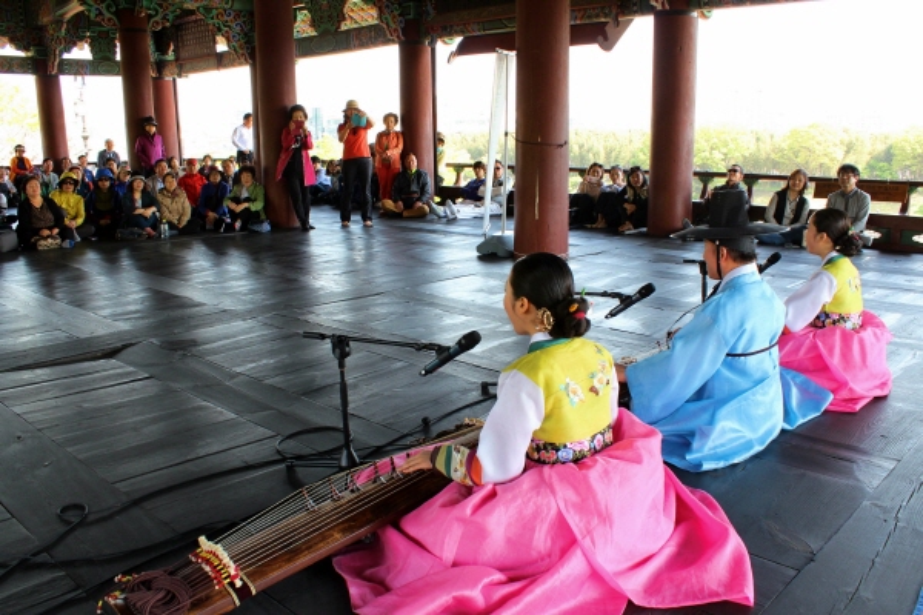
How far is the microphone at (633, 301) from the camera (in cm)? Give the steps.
Opposite edges: (605, 317), (654, 285)
Physical span parallel to the image plane ≈ 19.6 cm
Apparent span = sqrt((654 - 605)^2 + (317 - 285)^2) = 59 px
Focal length ≈ 810 px
Distance = focal length * physical span / apparent span = 810 * 19.6 / 59 = 269.1 cm
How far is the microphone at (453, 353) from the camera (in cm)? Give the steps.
Opposite edges: (419, 373), (480, 333)
Physical span parallel to the image plane ≈ 17.7 cm
Apparent span = sqrt((480 - 419)^2 + (373 - 333)^2) = 73 px
Distance = focal length * physical span / apparent span = 810 * 17.7 / 73 = 196.4 cm
